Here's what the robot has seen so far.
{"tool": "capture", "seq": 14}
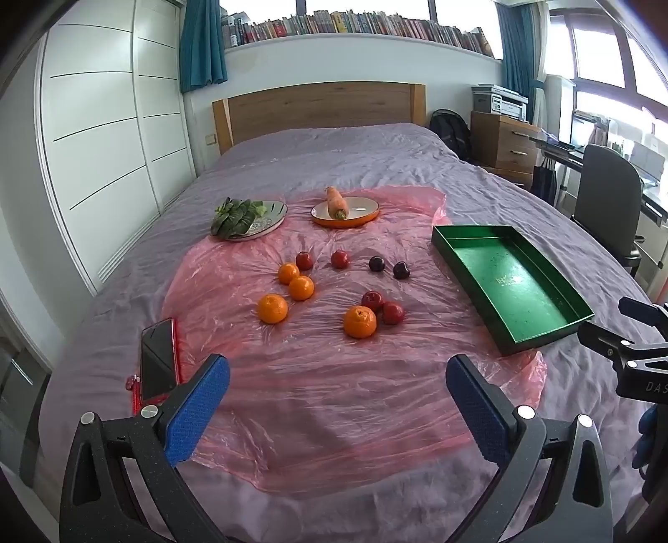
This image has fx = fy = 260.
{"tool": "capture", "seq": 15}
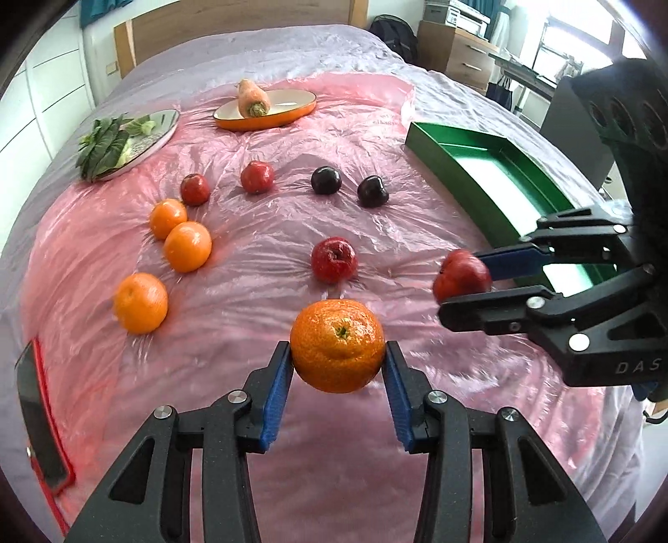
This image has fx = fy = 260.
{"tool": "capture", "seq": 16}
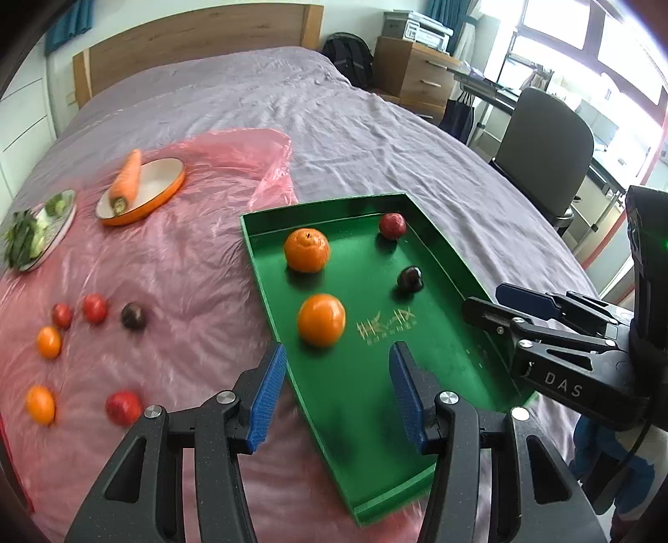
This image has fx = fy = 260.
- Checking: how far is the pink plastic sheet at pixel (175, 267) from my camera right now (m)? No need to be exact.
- 0.23 m
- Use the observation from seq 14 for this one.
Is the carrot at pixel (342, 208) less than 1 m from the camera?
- yes
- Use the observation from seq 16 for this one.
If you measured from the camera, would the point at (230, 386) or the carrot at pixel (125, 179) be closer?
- the point at (230, 386)
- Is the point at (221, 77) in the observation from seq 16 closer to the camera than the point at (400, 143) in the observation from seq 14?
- yes
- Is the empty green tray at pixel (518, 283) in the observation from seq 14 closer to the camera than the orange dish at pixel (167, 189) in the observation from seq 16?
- no
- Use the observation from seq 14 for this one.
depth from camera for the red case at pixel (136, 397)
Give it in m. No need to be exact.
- 0.26 m
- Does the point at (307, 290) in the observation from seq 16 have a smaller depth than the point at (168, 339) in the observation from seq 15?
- no
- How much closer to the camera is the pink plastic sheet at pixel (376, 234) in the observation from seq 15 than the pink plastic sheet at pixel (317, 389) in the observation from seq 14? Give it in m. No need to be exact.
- 0.07 m
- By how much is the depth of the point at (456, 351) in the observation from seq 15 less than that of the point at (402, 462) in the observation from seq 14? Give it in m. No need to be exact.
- 0.04 m
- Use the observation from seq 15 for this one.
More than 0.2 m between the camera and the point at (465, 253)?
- no
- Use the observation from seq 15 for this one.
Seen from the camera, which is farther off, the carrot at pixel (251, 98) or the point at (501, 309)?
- the carrot at pixel (251, 98)
